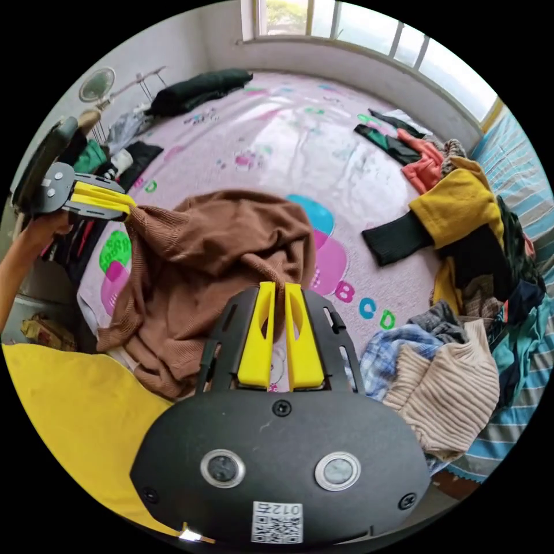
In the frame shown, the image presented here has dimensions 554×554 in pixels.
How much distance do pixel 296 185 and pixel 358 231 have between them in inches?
8.64

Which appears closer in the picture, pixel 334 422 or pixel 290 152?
pixel 334 422

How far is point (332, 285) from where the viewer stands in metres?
0.360

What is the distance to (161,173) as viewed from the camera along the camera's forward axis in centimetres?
41.8

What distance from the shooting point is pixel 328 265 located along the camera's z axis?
0.370m

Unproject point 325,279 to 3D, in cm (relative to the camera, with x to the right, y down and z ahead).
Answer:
(11.1, -0.8, 36.3)

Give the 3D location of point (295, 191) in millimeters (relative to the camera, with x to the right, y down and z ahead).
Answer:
(51, -256, 410)

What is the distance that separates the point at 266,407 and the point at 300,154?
2.055 feet

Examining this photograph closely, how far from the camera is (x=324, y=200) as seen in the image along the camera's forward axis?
407mm

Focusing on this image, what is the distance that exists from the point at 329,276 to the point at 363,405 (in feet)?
1.115

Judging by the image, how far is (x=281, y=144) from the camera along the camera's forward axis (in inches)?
17.90

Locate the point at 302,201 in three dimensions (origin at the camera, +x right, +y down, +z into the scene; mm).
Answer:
(70, -222, 404)

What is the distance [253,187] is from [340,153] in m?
0.373

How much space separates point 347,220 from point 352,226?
0.067 ft

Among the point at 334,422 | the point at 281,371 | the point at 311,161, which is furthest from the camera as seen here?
the point at 311,161

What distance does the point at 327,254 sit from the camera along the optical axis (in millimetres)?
375

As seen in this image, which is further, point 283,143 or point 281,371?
point 283,143

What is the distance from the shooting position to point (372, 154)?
0.470 m

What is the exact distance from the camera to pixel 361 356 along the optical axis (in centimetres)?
32.5

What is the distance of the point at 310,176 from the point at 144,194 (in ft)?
1.857

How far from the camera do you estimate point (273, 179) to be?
0.418 metres

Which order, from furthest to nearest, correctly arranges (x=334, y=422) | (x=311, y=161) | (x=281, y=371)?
1. (x=311, y=161)
2. (x=281, y=371)
3. (x=334, y=422)
